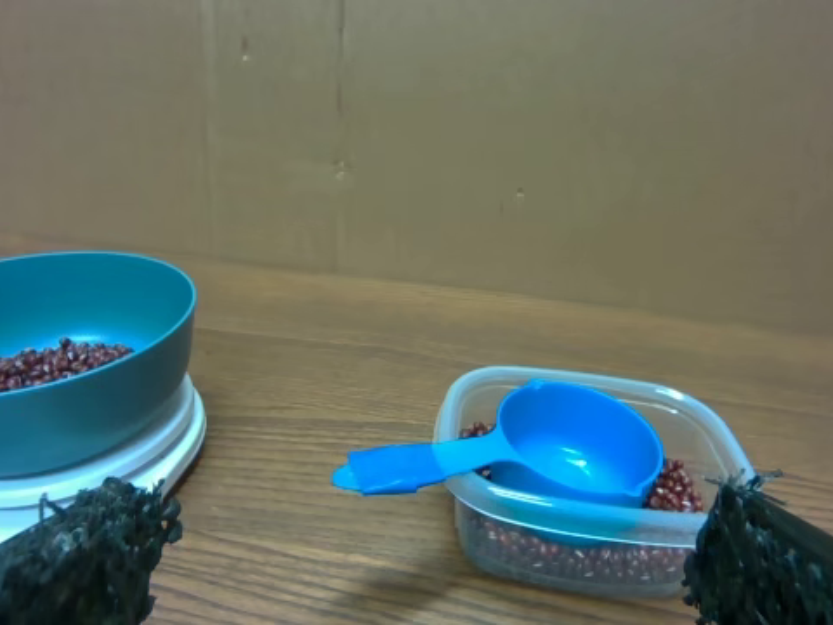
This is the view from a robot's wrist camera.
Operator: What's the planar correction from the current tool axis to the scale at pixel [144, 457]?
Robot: Move the gripper 16.0 cm left and 12.9 cm down.
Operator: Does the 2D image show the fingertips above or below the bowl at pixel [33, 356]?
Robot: The fingertips appear below the bowl at pixel [33, 356] in the 2D image.
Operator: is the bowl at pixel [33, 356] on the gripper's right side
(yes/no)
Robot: no
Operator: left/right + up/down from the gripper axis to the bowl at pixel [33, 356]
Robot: The alignment correction needed for the bowl at pixel [33, 356] in the gripper frame is 24.1 cm left and 9.2 cm down.
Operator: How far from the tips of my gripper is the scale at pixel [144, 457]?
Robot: Looks like 26.7 cm.
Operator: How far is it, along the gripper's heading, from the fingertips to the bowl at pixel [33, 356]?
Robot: About 21.7 cm, forward only.
